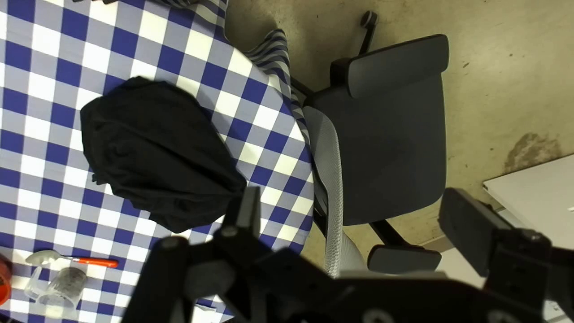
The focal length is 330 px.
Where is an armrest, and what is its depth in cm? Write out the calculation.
Location: (401, 64)
Opposite edges: (346, 79), (448, 52)
Apparent span = √((448 − 346)² + (79 − 52)²) = 106 px
Physical span ≈ 27.5 cm
Distance = focal length × physical span ÷ apparent span = 330 × 27.5 ÷ 106 = 85.6 cm
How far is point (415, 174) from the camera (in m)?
1.089
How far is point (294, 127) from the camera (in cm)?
67.2
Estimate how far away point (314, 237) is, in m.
1.832
